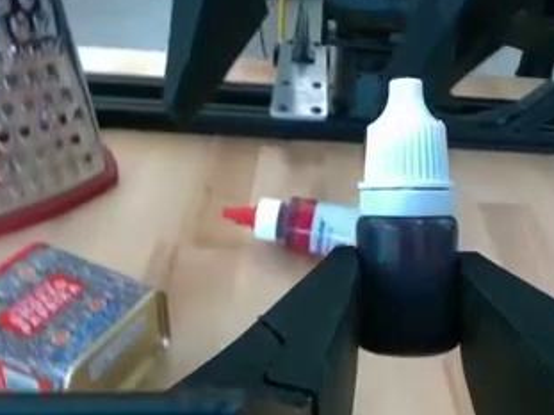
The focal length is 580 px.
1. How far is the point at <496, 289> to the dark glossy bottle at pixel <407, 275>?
Approximately 16 millimeters
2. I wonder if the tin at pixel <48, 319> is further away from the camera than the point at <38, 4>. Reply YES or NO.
NO
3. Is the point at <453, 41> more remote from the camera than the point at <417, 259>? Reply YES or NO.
YES
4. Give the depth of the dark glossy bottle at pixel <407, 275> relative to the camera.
Approximately 95 millimeters
